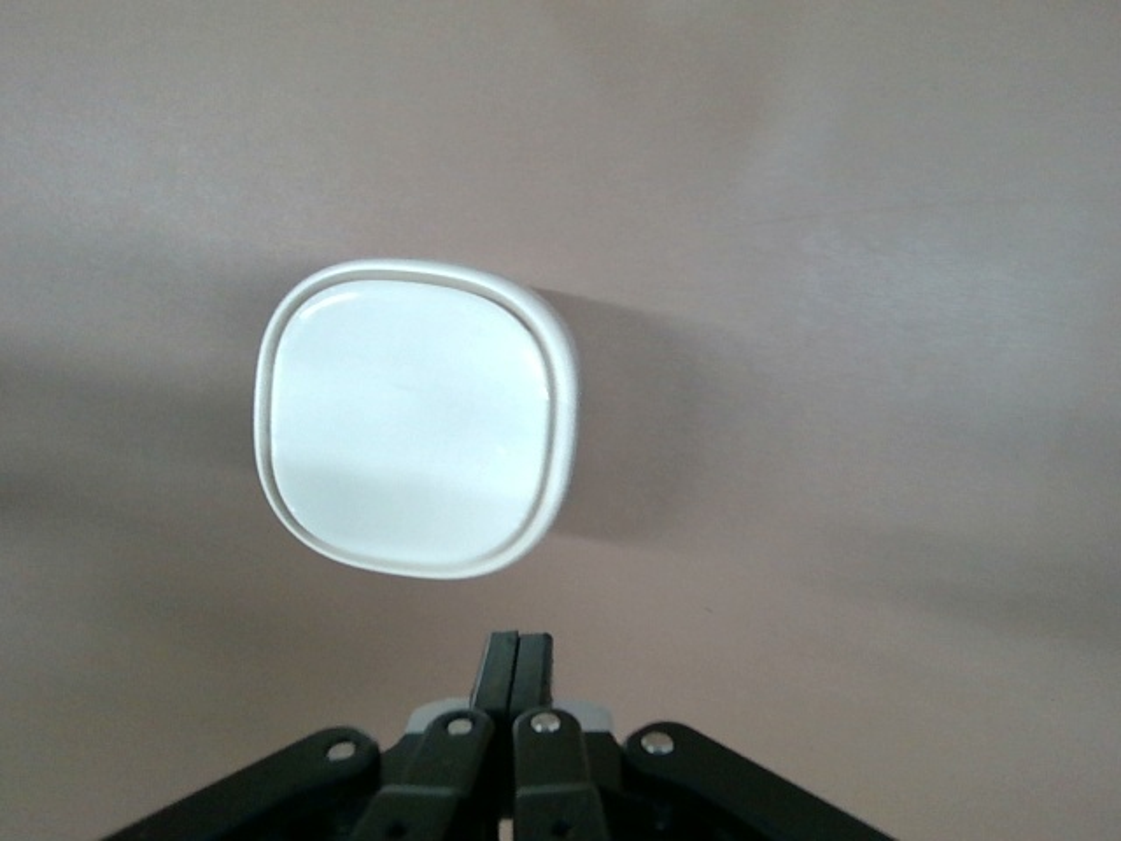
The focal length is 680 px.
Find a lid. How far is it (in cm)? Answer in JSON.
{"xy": [414, 412], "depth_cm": 27.4}
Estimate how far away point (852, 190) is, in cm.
37.4
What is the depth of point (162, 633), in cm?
45.4
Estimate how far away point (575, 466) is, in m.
0.41
